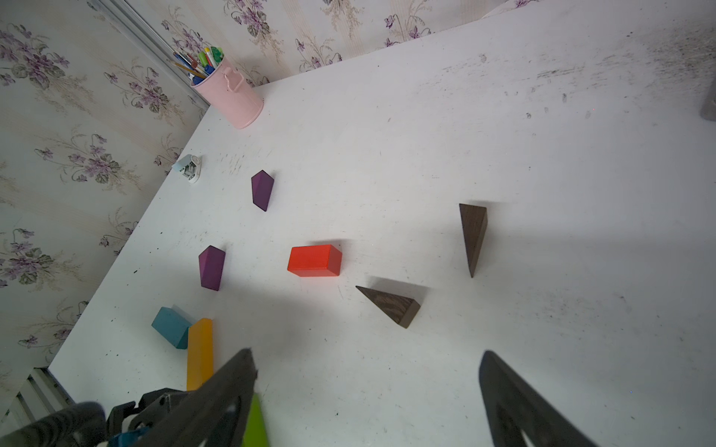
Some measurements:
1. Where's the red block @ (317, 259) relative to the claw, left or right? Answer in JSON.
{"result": "left"}
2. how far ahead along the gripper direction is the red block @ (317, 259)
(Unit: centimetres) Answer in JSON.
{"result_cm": 18.6}
